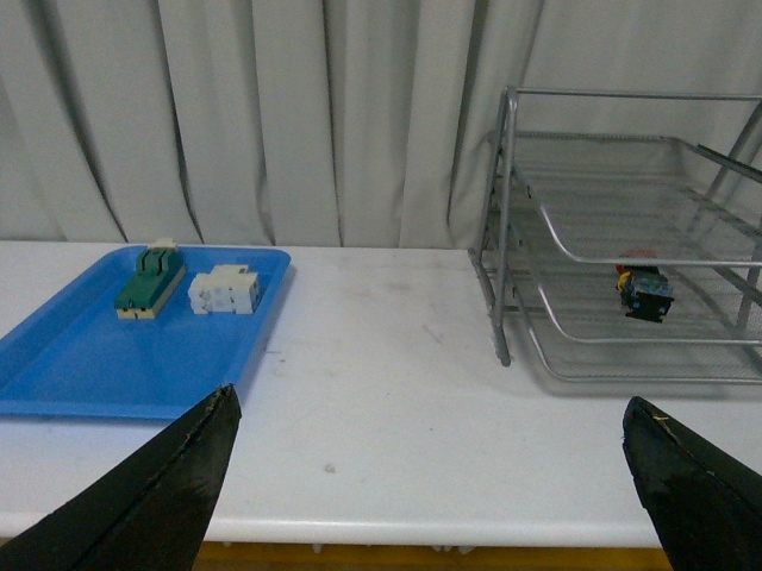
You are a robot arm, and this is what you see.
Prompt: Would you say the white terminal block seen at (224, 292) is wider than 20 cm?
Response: no

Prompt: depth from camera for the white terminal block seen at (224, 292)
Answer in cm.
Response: 56.6

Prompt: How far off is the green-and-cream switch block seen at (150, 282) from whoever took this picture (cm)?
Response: 59.0

